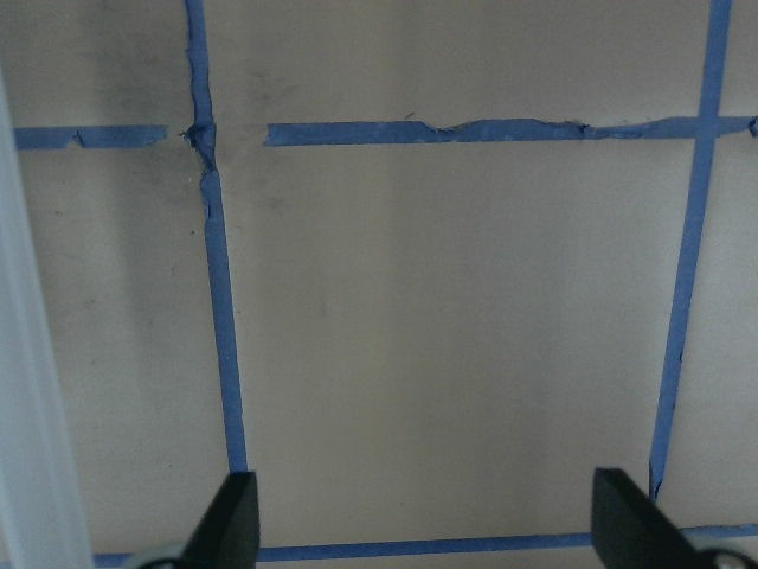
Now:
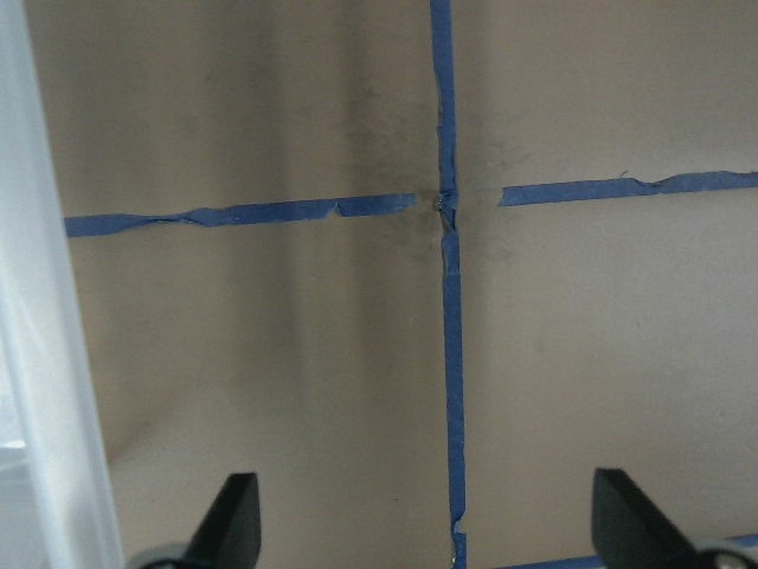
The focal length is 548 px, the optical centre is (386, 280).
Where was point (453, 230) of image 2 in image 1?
[212, 170]
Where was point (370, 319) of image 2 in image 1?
[124, 266]
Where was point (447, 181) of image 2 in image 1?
[202, 114]
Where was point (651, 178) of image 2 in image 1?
[443, 123]
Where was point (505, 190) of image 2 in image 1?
[270, 127]
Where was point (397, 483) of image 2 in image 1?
[170, 449]
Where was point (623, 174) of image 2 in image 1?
[409, 117]
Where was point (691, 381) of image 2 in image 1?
[499, 358]
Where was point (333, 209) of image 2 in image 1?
[71, 138]
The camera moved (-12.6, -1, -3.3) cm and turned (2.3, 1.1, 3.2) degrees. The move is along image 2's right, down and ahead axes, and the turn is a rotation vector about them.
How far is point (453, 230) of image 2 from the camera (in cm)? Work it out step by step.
In image 1: (212, 170)
Lens distortion: small
Corrected for the turn = (212, 170) rotated by (-2.3, -1.1, -3.2) degrees = (196, 202)
Parallax in x = 196 − 453 = -257 px
Pixels from centre = 196 − 386 = -190 px
Depth = (focal length × move right − pixels from centre × move ahead) ÷ parallax = (548 × (-12.6) − (-190) × (-3.3)) ÷ (-257) = (-6904.8 − 627) ÷ (-257) = -7531.8 ÷ (-257) = 29.3 cm
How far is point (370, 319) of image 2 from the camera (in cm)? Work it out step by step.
In image 1: (124, 266)
Lens distortion: small
Corrected for the turn = (124, 266) rotated by (-2.3, -1.1, -3.2) degrees = (111, 303)
Parallax in x = 111 − 370 = -259 px
Pixels from centre = 111 − 386 = -275 px
Depth = (focal length × move right − pixels from centre × move ahead) ÷ parallax = (548 × (-12.6) − (-275) × (-3.3)) ÷ (-259) = (-6904.8 − 907.5) ÷ (-259) = -7812.3 ÷ (-259) = 30.2 cm
